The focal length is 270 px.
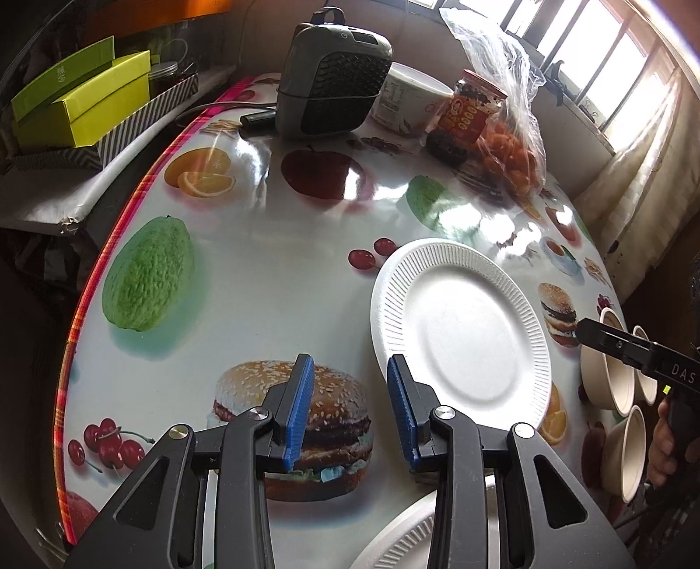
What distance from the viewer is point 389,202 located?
23.9 centimetres

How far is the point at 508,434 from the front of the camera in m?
0.062

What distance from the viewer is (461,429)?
67 millimetres

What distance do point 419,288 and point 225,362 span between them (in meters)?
0.138

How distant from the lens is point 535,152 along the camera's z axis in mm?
314

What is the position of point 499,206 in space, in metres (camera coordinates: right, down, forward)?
(0.205, -0.119, 0.309)

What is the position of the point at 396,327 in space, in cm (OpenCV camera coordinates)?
(2.9, 2.0, 16.0)

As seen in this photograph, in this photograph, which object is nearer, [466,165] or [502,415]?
[502,415]

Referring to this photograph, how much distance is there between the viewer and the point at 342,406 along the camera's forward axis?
14.7cm

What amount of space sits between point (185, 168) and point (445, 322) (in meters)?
0.261

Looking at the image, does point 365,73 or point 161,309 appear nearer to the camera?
point 161,309

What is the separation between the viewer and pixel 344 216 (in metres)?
0.216

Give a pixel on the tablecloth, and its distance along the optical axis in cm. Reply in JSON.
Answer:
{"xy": [271, 272], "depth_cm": 17.4}

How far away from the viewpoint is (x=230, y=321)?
0.152 metres

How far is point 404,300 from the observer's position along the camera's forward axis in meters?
0.175

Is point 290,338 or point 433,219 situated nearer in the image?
point 290,338

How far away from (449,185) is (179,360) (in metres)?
0.321

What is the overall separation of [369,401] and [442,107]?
1.169 feet
